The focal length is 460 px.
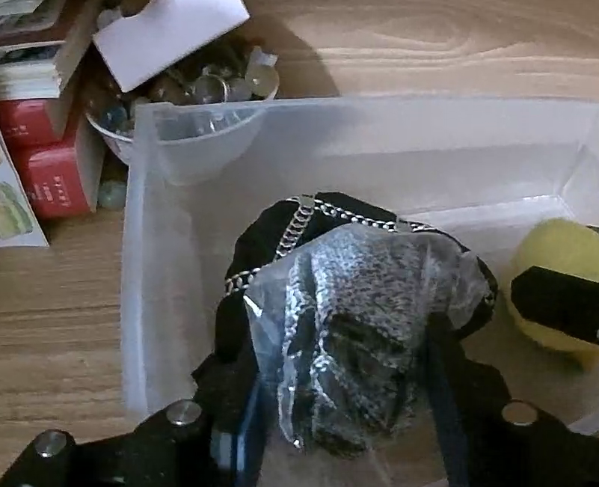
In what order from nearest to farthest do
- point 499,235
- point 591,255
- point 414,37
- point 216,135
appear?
point 591,255
point 216,135
point 499,235
point 414,37

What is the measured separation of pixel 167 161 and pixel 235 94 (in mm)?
54

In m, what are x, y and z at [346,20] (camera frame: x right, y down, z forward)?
(0.029, -0.149, 0.281)

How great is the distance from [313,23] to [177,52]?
0.12 metres

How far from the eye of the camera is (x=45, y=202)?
0.679ft

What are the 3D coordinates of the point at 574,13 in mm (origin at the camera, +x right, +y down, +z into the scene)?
(228, -192, 300)

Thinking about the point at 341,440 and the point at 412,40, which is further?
the point at 412,40

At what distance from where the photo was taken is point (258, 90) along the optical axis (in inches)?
8.99

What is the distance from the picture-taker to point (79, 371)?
17.8cm

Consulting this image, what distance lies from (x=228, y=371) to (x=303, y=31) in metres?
0.25

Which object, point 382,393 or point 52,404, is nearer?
point 382,393

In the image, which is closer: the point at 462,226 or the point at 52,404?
the point at 52,404

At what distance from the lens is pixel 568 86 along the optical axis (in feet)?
1.17

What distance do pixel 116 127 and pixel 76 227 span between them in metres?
0.06

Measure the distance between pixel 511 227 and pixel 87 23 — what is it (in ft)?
0.83

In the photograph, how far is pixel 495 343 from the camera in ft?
0.65

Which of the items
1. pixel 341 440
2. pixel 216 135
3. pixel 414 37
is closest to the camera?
pixel 341 440

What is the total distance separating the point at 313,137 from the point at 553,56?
0.894 feet

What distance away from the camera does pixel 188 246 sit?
0.672 feet

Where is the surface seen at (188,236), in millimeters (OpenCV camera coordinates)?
(-52, -3, 212)

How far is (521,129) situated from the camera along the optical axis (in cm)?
22.1

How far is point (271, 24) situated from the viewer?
27.3cm

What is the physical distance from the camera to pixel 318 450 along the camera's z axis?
102mm
